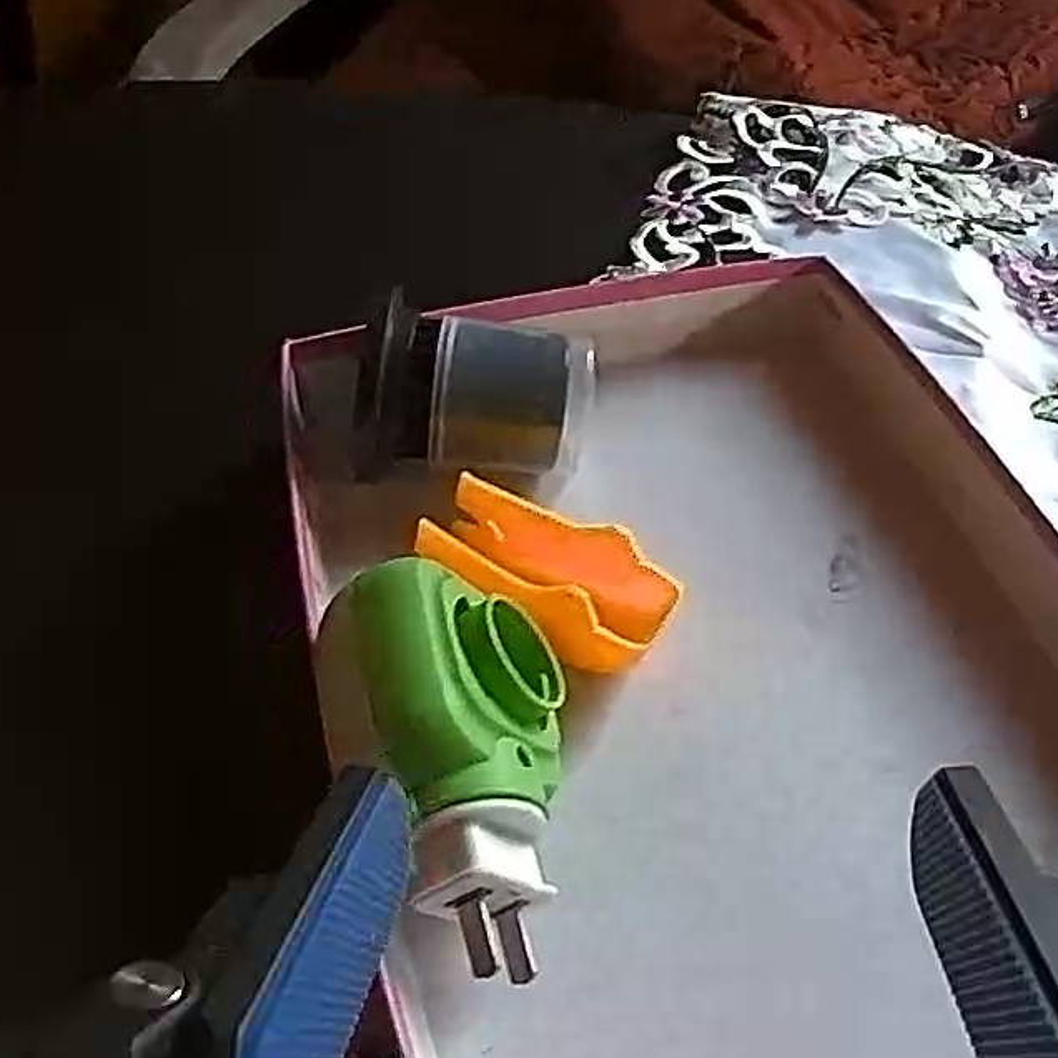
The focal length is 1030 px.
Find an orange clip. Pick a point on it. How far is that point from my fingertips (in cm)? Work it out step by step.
Where the fingertips would meet: pixel (657, 777), depth: about 13.1 cm
Orange clip: pixel (593, 591), depth: about 24.5 cm
Ahead = object depth - fingertip depth = 24.5 - 13.1 = 11.4 cm
Right of the fingertips: about -1.6 cm
Down from the fingertips: about -1.5 cm
Straight-line distance = sqrt(ahead^2 + right^2 + down^2) = sqrt(11.4^2 + (-1.6)^2 + (-1.5)^2) = 11.6 cm
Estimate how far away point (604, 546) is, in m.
0.252
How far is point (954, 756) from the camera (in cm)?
24.5
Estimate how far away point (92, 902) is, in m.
0.199
